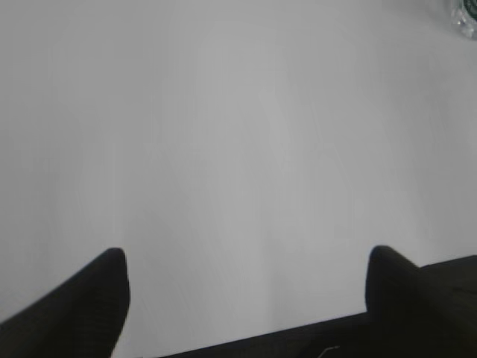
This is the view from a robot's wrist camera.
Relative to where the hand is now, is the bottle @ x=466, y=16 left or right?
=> Looks like right.
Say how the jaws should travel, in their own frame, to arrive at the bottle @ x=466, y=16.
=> Shift 22.3 cm to the right, 8.3 cm up and 30.1 cm forward.
